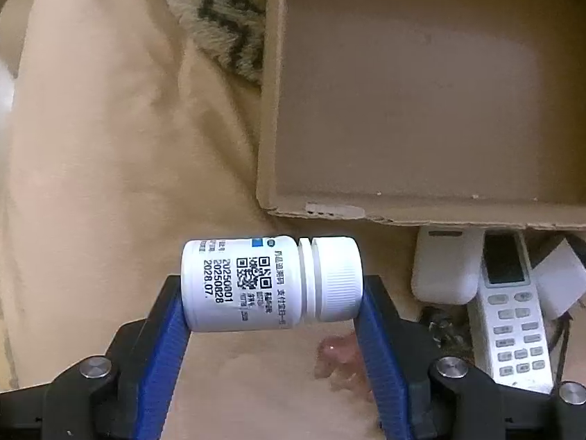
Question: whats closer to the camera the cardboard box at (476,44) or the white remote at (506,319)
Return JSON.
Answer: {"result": "white remote"}

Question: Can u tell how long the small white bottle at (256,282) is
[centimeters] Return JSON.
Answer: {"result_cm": 4.7}

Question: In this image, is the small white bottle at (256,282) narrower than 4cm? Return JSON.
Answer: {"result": true}

